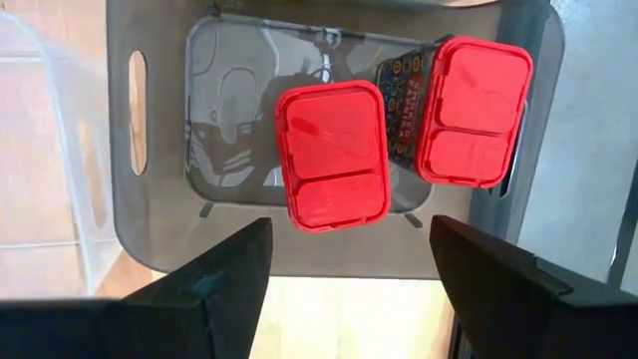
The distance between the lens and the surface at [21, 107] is 20.9 cm.
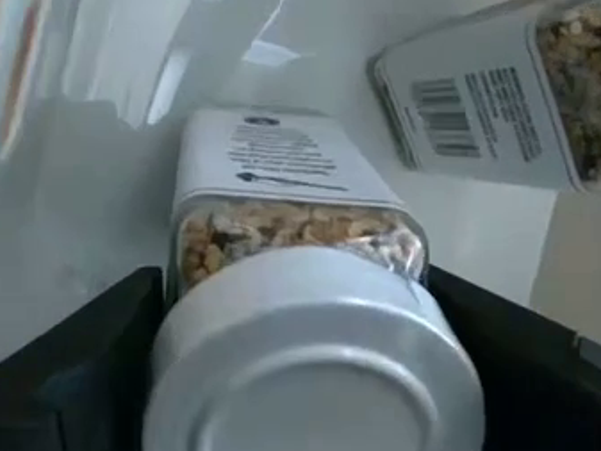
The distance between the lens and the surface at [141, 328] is 8.5 cm.
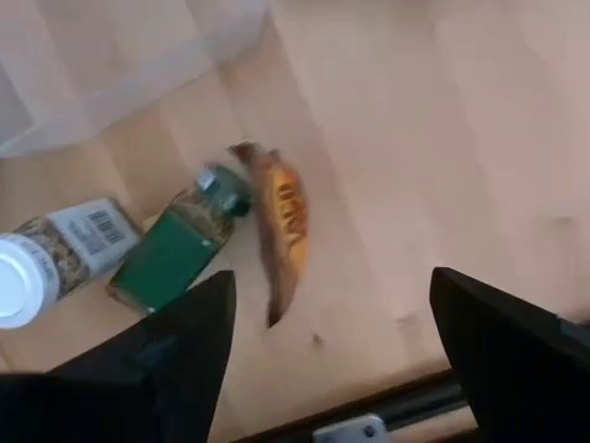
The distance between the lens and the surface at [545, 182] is 27.3 cm.
